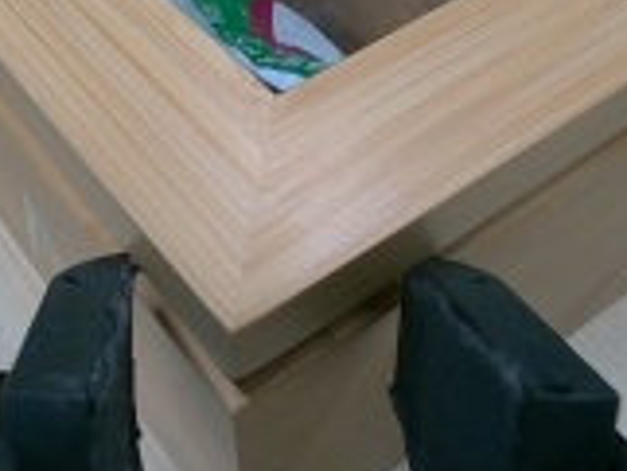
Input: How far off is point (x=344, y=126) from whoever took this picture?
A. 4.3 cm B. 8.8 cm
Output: B.
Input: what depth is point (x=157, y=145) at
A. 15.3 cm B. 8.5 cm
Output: B.
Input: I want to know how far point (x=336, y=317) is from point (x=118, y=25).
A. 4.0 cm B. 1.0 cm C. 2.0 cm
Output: A.
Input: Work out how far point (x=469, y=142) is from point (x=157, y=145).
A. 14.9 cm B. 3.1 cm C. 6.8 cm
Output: B.
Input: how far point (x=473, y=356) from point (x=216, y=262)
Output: 2.5 cm
